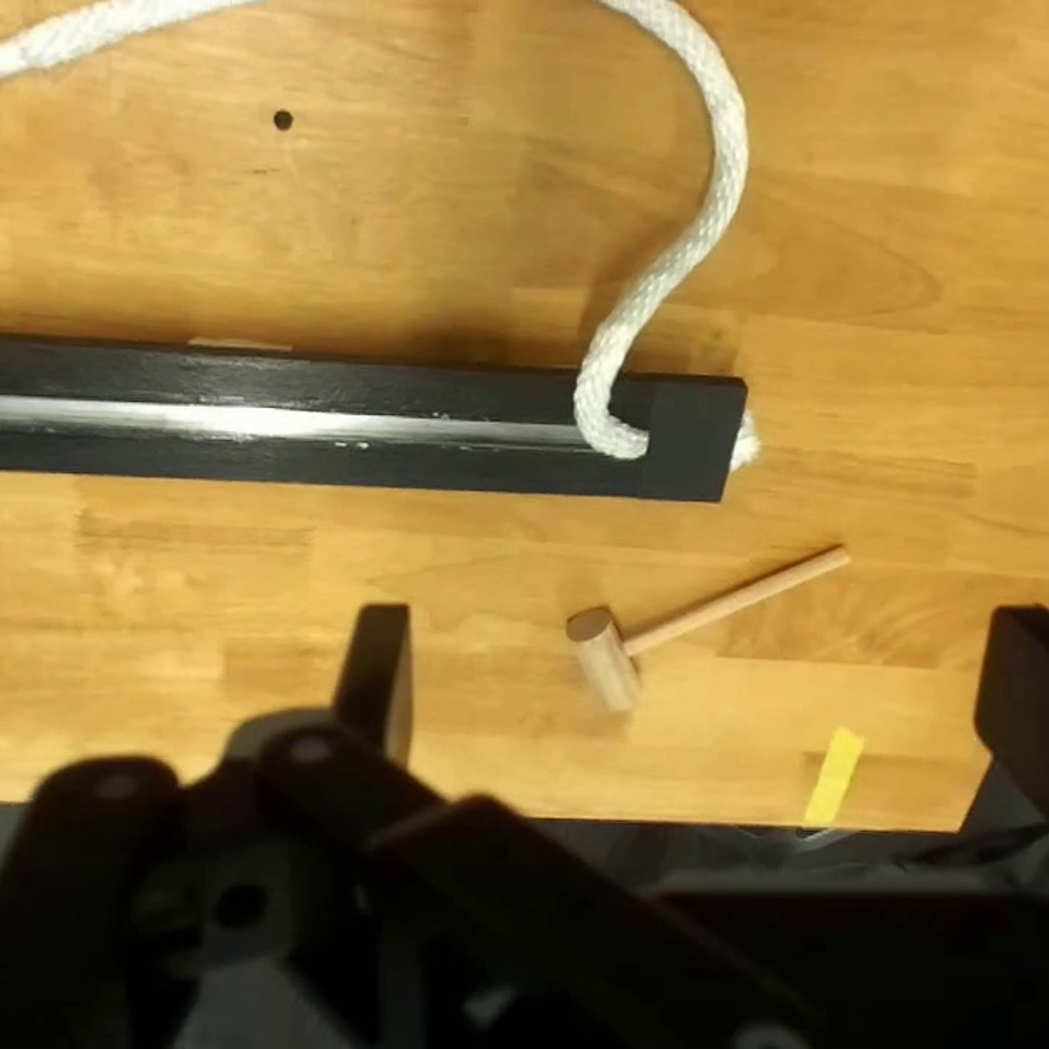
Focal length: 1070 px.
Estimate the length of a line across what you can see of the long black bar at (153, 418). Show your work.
Real span ~ 6.7 cm
Edge pixels: (151, 474), (157, 345)
Span in the image = sqrt((157 - 151)**2 + (474 - 345)**2) = 129 px
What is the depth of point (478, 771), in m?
0.731
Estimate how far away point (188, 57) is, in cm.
49.7
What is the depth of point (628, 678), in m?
0.683
